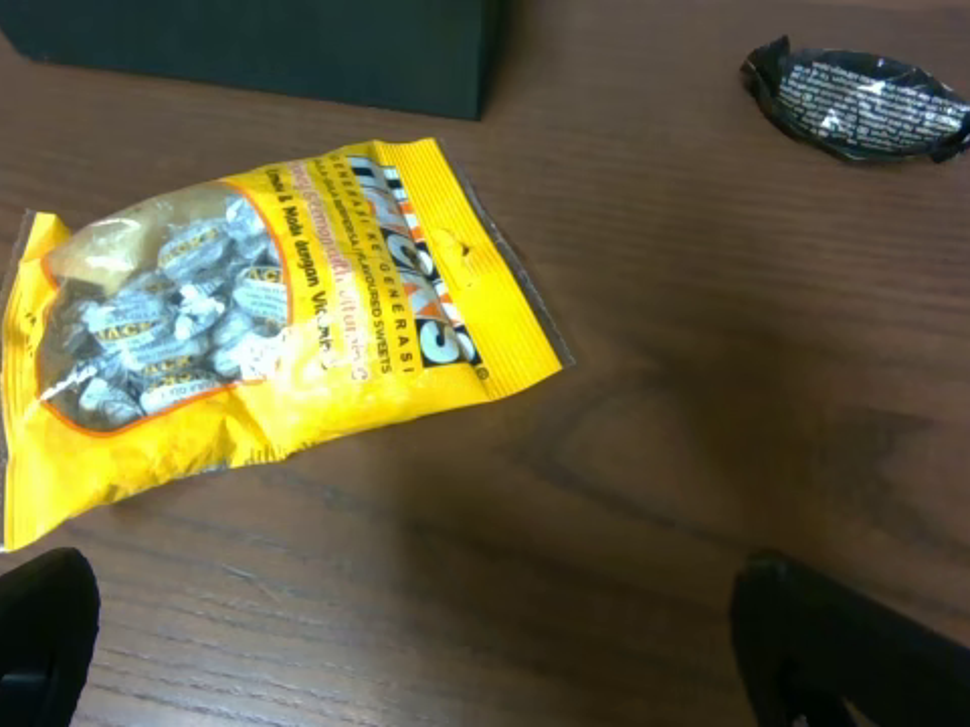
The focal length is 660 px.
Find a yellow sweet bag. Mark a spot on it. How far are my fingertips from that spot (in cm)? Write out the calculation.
Where the fingertips would meet: pixel (408, 601), depth ≈ 9.5 cm
Yellow sweet bag: pixel (287, 309), depth ≈ 18.8 cm
Ahead = object depth - fingertip depth = 18.8 - 9.5 = 9.3 cm
Right of the fingertips ≈ -3.5 cm
Down from the fingertips ≈ -4.9 cm
Total distance = √(ahead² + right² + down²) = √(9.3² + (-3.5)² + (-4.9)²) = 11.1 cm
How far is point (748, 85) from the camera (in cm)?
25.4
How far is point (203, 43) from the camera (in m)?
0.245
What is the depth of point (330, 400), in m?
0.188
